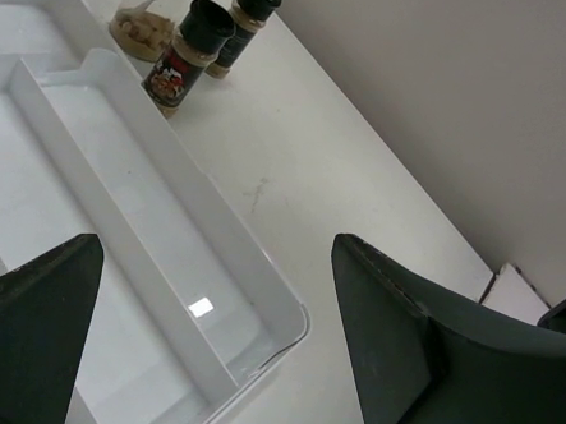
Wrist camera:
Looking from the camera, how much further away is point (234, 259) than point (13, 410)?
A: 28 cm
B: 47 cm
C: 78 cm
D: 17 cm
A
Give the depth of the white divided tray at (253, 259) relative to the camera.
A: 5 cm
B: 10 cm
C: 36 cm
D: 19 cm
C
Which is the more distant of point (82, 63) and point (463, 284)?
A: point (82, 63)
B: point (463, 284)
B
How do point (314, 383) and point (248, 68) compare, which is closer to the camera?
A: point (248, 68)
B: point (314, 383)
B
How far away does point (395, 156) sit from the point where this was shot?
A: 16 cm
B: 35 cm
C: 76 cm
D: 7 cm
C
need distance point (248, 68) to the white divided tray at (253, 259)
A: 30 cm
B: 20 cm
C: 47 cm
A
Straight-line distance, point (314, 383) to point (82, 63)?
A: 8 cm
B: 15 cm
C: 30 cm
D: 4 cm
C
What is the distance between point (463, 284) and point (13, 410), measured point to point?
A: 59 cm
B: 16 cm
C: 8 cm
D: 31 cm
A
